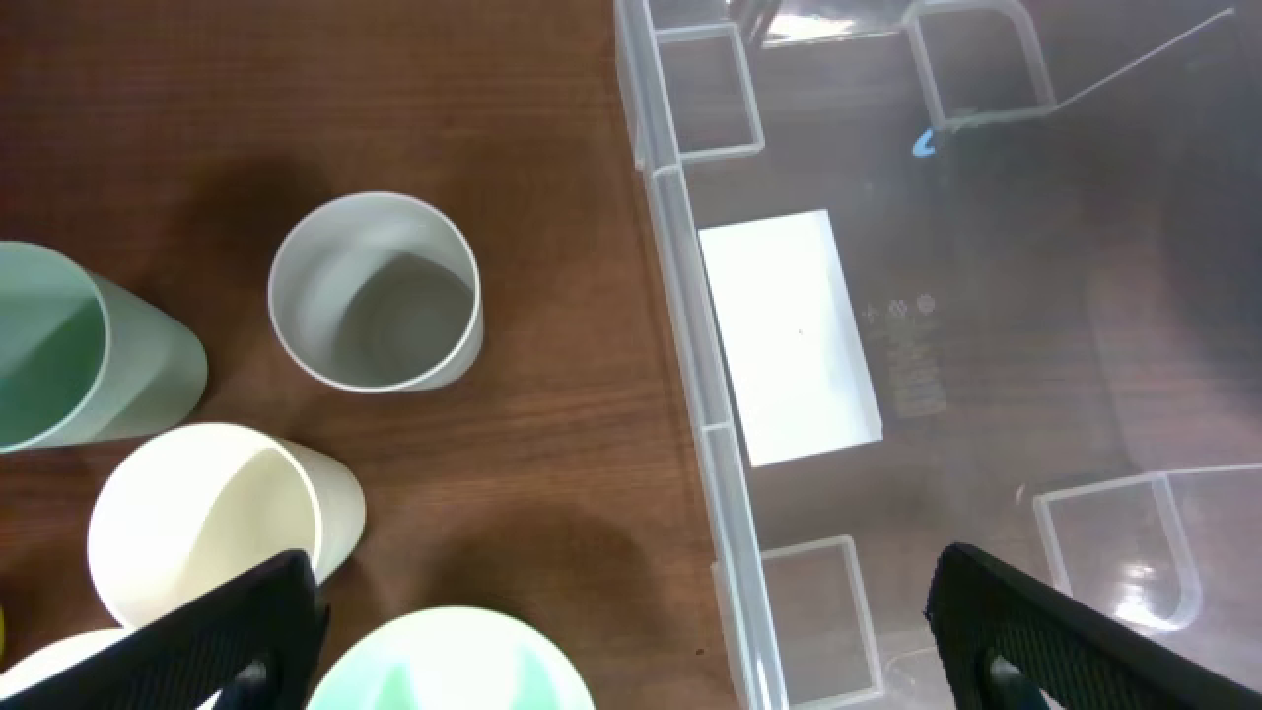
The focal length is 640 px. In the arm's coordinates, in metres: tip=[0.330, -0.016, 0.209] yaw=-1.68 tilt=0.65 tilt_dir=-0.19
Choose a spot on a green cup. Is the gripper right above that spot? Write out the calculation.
Green cup: pixel (115, 395)
Going straight down, the gripper lands at: (601, 511)
Offset right in the picture ≈ -0.183 m
Offset up in the picture ≈ 0.043 m
Picture right, in the arm's axes = (cos(yaw), sin(yaw)) = (cos(-1.68), sin(-1.68)) = (-0.109, -0.994)
Picture up, in the arm's axes = (-sin(yaw), cos(yaw)) = (0.994, -0.109)
Move = offset right × picture right + offset up × picture up = -0.183 × (-0.109, -0.994) + 0.043 × (0.994, -0.109) = (0.063, 0.177) m
New position = tip + move = (0.330, -0.016) + (0.063, 0.177) = (0.393, 0.161) m
Length of the move = √(0.063² + 0.177²) = 0.188 m
Lined up (within 0.02 m)? 0.188 ≥ 0.02, so no
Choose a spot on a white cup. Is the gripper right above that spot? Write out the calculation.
White cup: pixel (375, 286)
Going straight down, the gripper lands at: (601, 511)
Offset right in the picture ≈ -0.110 m
Offset up in the picture ≈ 0.105 m
Picture right, in the arm's axes = (cos(yaw), sin(yaw)) = (cos(-1.68), sin(-1.68)) = (-0.109, -0.994)
Picture up, in the arm's axes = (-sin(yaw), cos(yaw)) = (0.994, -0.109)
Move = offset right × picture right + offset up × picture up = -0.110 × (-0.109, -0.994) + 0.105 × (0.994, -0.109) = (0.116, 0.098) m
New position = tip + move = (0.330, -0.016) + (0.116, 0.098) = (0.446, 0.082) m
Length of the move = √(0.116² + 0.098²) = 0.152 m
Lined up (within 0.02 m)? 0.152 ≥ 0.02, so no
